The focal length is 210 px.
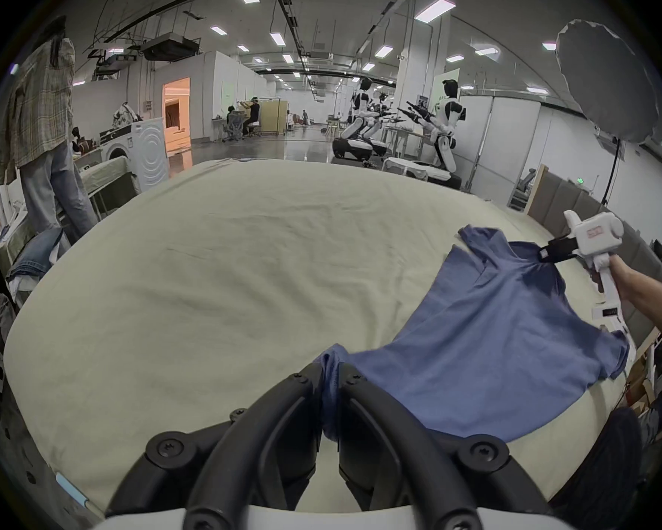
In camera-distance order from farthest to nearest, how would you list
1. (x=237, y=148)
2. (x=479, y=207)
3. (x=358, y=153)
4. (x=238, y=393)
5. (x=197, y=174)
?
1. (x=237, y=148)
2. (x=358, y=153)
3. (x=479, y=207)
4. (x=197, y=174)
5. (x=238, y=393)

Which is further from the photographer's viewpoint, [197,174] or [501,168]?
[501,168]

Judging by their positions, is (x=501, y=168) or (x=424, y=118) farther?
(x=501, y=168)

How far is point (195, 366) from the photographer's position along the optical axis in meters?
0.16

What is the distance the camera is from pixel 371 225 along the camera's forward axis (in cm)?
43.0

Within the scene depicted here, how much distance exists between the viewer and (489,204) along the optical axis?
2.983 feet

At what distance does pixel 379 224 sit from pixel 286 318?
297mm

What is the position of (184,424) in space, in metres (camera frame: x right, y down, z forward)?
(-0.123, 0.131, 0.114)

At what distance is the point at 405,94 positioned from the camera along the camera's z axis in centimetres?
432.5

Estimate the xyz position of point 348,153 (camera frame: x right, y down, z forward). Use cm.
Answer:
(30.5, -197.4, 345.3)

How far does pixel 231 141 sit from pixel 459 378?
7075mm

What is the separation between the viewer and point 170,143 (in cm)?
494.9

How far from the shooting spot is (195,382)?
0.482 feet

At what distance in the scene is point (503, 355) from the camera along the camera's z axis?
0.536 feet

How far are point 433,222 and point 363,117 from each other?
362.9 cm

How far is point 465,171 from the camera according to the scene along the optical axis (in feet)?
10.00

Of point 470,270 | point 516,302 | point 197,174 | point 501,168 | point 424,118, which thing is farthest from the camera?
point 501,168

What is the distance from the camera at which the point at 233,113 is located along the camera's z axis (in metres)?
4.66

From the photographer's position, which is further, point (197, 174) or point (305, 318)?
point (197, 174)

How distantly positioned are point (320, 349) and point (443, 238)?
38.1 centimetres

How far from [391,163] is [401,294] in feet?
4.89

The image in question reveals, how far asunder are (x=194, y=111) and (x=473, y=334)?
796.8 centimetres

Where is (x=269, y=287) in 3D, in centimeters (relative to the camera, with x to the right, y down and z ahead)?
(-7.7, 2.8, 25.6)
